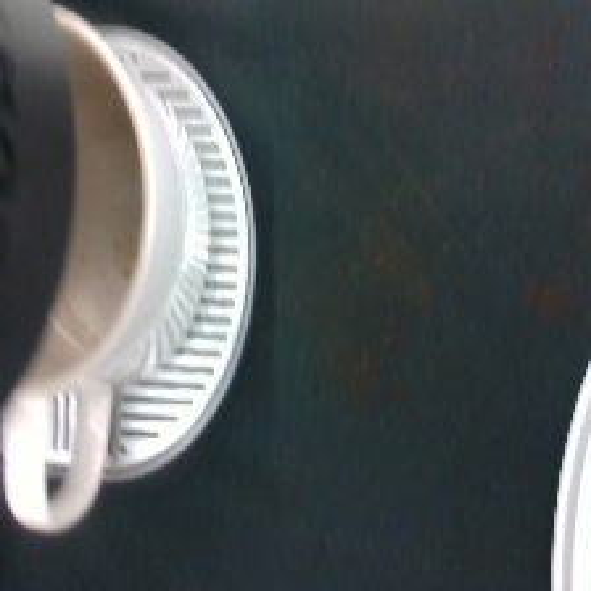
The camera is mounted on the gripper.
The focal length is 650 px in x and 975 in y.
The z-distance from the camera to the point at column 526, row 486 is 13 inches.
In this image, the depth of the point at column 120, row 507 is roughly 14 inches.
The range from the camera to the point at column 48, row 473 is 13 inches.
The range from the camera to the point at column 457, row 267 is 13 inches.
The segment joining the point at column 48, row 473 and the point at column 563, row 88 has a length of 12 inches.
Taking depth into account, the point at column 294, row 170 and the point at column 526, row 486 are 6 inches apart.
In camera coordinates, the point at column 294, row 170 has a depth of 14 inches.
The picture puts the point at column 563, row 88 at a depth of 13 inches.
